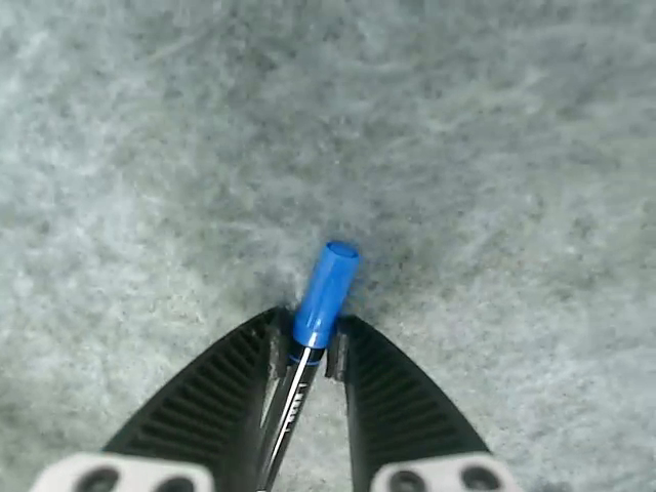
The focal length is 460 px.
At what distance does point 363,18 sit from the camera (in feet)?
0.301

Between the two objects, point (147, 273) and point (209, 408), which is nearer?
point (209, 408)

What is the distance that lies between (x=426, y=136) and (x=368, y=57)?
0.80 inches

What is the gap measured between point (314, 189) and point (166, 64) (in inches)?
1.57

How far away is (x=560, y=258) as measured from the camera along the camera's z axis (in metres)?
0.110

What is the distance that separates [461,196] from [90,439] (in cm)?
12.6

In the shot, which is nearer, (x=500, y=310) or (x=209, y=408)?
(x=209, y=408)

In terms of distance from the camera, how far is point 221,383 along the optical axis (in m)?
0.097

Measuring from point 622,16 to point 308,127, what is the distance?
66mm

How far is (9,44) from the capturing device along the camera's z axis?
9.5 centimetres

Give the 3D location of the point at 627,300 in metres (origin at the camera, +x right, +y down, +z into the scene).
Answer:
(0.071, 0.013, 0.114)

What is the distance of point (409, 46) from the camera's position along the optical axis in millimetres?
93

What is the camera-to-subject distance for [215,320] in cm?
11.9

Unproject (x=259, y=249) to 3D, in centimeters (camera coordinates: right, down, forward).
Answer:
(-1.9, 0.1, 11.1)

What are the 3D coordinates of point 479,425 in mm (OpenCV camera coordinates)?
(40, 51, 131)

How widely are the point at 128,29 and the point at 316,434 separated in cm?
11.1

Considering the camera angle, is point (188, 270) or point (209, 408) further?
point (188, 270)

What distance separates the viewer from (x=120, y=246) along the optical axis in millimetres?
112

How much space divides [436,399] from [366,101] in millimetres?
63

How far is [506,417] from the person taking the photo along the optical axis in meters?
0.129

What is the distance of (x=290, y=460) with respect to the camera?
137 mm
